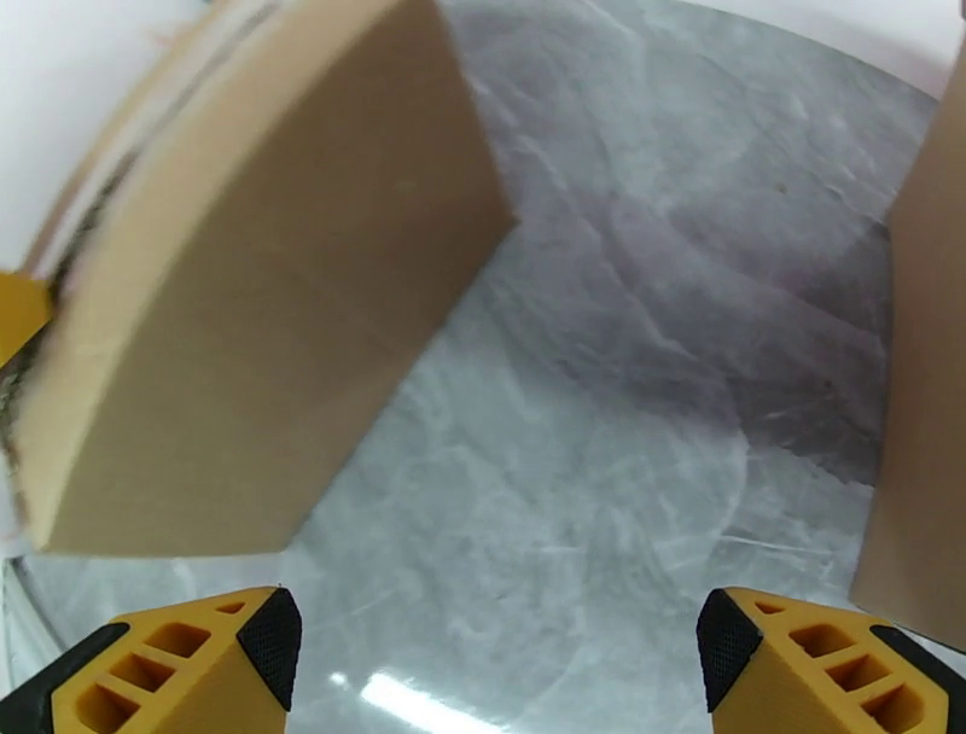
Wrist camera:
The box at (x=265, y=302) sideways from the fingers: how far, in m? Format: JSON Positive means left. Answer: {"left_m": 0.077}
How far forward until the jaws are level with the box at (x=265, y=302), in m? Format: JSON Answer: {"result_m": 0.088}
